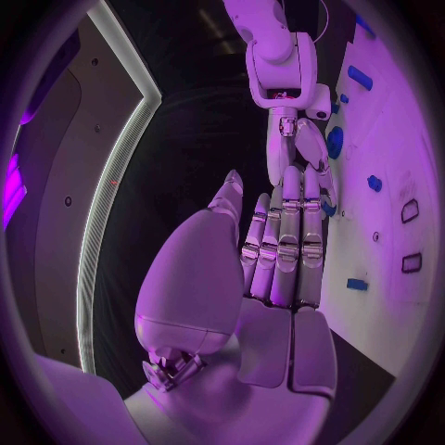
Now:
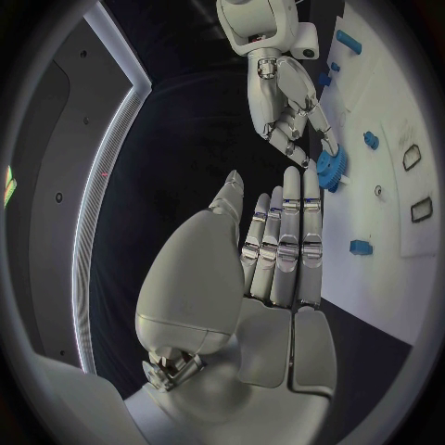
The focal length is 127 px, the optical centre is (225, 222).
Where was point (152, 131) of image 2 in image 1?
[161, 143]
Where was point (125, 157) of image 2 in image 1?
[134, 166]
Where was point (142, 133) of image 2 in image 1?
[151, 145]
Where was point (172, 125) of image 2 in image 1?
[182, 139]
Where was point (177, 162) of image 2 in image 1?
[186, 176]
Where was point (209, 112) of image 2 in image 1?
[218, 128]
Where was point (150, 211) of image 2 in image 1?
[158, 223]
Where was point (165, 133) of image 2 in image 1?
[174, 147]
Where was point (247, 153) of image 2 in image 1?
[254, 171]
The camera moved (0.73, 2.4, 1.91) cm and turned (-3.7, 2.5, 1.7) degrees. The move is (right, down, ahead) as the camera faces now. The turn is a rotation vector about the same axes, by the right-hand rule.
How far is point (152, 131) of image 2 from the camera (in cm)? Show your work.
Same point in image 1: (161, 143)
Lens distortion: too large to triangulate
Estimated depth ≈ 84.7 cm
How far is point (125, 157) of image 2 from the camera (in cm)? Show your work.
Same point in image 1: (134, 166)
Lens distortion: too large to triangulate
Estimated depth ≈ 89.3 cm
